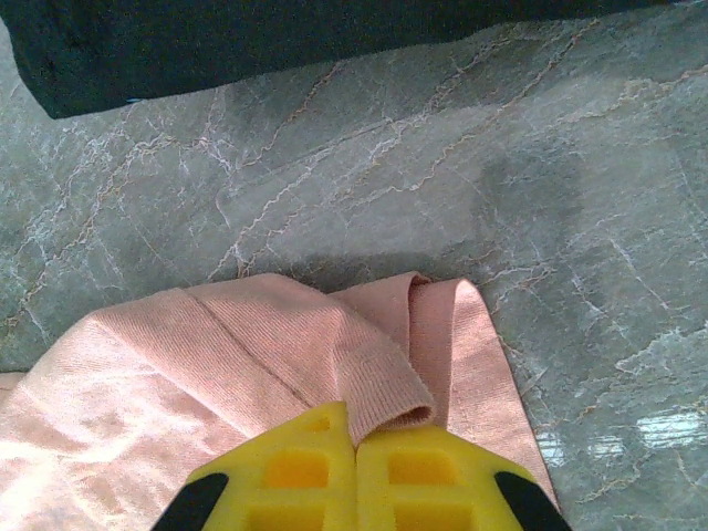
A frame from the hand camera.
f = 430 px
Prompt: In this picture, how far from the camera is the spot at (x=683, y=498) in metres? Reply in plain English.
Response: 0.132 meters, roughly.

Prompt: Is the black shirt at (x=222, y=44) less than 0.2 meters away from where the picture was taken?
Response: yes

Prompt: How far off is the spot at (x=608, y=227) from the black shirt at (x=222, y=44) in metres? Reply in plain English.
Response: That's roughly 0.115 meters.

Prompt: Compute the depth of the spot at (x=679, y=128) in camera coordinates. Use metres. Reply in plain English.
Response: Depth: 0.116 meters.

